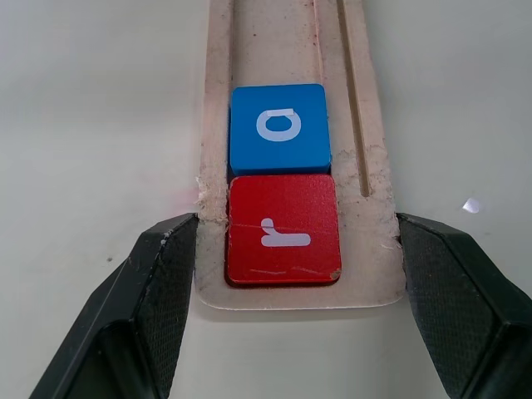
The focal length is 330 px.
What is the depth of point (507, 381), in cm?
6.0
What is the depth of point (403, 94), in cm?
11.5
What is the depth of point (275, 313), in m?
0.096
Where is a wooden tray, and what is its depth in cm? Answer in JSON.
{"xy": [272, 41], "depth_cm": 12.6}
